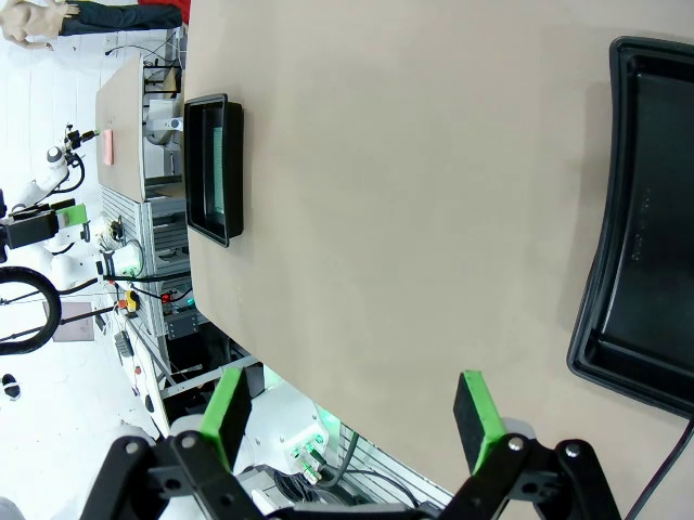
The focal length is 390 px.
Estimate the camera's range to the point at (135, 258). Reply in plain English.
The camera is 141.3 cm from the point at (135, 258).

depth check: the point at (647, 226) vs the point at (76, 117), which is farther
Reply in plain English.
The point at (76, 117) is the more distant one.

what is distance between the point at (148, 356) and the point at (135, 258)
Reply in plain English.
Roughly 45.8 cm in a straight line.

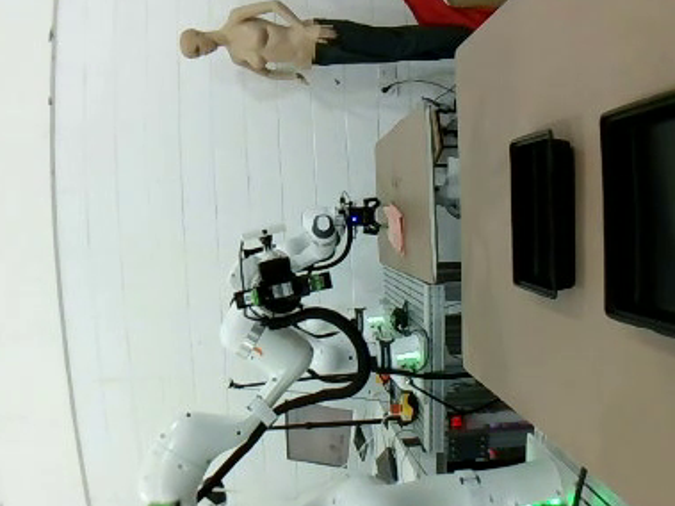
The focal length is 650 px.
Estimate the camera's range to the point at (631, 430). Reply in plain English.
The camera is 55.2 cm from the point at (631, 430).

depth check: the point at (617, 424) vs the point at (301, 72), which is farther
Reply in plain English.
The point at (301, 72) is the more distant one.

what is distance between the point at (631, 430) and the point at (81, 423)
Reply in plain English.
Roughly 340.5 cm in a straight line.

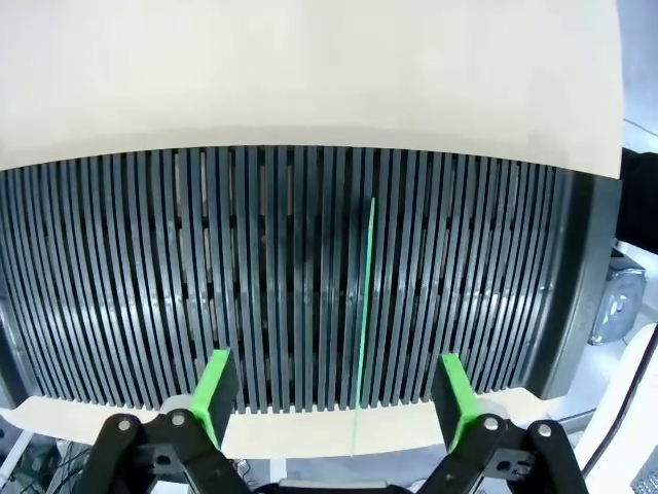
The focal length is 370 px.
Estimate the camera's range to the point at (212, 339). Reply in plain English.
The camera is 22.1 cm from the point at (212, 339).

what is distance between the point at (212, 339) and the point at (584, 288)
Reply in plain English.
Roughly 25.7 cm in a straight line.

